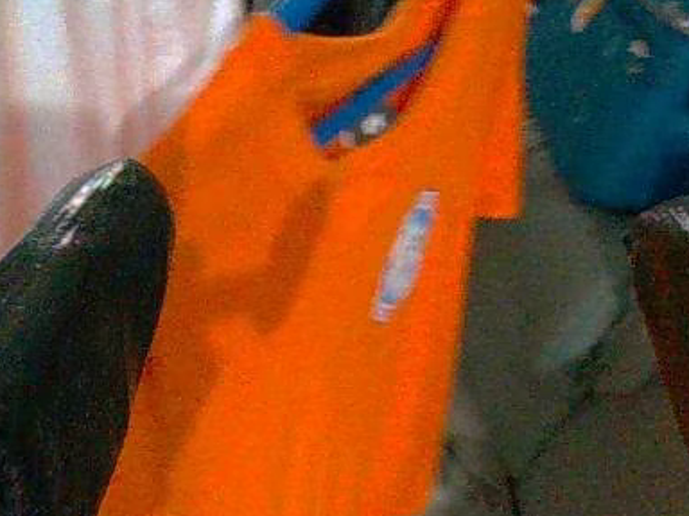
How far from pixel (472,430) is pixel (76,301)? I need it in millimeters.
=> Approx. 1025 mm.
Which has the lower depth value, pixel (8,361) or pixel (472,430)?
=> Pixel (8,361).
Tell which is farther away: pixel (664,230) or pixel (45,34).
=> Pixel (45,34).
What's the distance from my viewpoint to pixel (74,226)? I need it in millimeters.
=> Approx. 79 mm.
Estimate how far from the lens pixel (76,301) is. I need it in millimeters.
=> Approx. 72 mm.
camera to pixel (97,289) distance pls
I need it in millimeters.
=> Approx. 76 mm.
